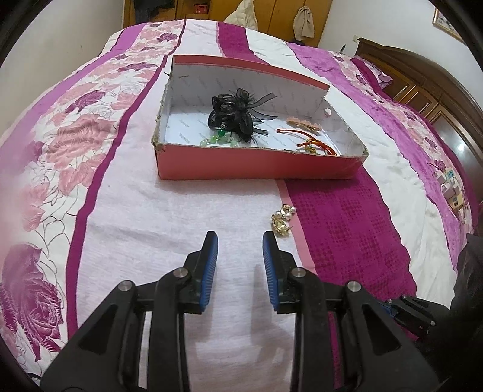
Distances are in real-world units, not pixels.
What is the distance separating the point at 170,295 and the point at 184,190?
12.1cm

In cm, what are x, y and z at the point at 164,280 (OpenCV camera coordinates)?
(-3.2, 3.9, 7.0)

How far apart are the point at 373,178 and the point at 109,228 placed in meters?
0.367

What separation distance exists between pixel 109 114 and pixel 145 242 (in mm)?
214

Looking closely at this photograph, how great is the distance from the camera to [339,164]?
20.2 centimetres

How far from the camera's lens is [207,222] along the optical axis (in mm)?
158

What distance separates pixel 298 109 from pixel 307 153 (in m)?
0.189

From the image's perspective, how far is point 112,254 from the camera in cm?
12.0

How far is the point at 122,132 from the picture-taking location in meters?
0.206

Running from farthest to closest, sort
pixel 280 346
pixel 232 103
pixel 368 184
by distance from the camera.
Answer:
1. pixel 368 184
2. pixel 232 103
3. pixel 280 346

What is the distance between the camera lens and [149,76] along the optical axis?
319mm

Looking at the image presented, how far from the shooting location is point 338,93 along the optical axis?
0.551 m

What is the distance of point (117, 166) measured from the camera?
0.173 meters

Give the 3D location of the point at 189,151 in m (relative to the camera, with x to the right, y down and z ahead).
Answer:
(-0.041, -0.034, 0.150)

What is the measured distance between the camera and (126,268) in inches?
4.61

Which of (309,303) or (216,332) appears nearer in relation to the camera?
(309,303)

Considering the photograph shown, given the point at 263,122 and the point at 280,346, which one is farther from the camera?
the point at 263,122
